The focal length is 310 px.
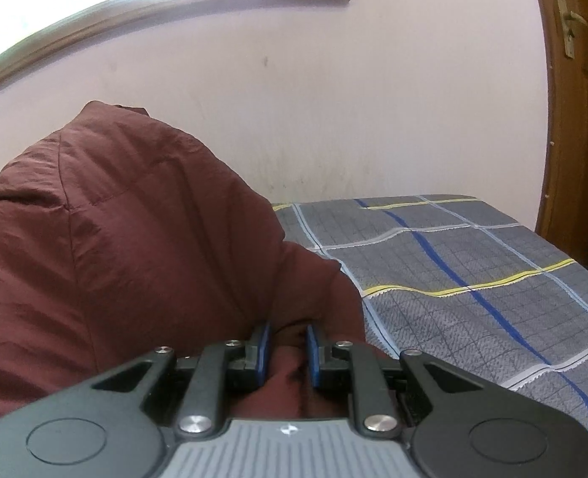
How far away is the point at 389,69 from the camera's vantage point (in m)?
0.444

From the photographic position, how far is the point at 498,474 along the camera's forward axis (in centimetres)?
3.4

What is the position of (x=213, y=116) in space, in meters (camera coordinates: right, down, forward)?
(-0.119, -0.184, 0.433)

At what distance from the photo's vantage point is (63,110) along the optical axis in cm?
37.6

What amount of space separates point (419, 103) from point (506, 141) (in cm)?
23.3

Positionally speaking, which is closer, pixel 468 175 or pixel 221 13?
pixel 221 13

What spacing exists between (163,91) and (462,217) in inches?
18.39

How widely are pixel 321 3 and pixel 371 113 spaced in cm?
20.0

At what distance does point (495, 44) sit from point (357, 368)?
681 mm

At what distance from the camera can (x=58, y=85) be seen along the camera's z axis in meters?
0.357

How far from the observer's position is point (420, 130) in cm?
49.3

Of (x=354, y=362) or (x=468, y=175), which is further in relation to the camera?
(x=468, y=175)

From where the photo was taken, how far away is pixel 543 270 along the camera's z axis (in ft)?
0.817

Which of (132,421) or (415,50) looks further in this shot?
(415,50)

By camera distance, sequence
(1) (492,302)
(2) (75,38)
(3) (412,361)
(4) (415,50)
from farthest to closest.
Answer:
(4) (415,50), (2) (75,38), (1) (492,302), (3) (412,361)

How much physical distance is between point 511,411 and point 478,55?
637 mm

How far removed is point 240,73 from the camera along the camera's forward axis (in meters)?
0.415

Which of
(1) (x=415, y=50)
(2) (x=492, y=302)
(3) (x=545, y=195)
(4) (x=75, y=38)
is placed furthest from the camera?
(3) (x=545, y=195)

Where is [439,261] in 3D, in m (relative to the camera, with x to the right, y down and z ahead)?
(0.143, 0.020, 0.286)

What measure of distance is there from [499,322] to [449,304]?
0.044m

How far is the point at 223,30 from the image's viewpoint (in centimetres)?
38.3

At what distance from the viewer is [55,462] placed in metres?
0.033

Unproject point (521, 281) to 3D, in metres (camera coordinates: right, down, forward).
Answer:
(0.215, 0.036, 0.239)
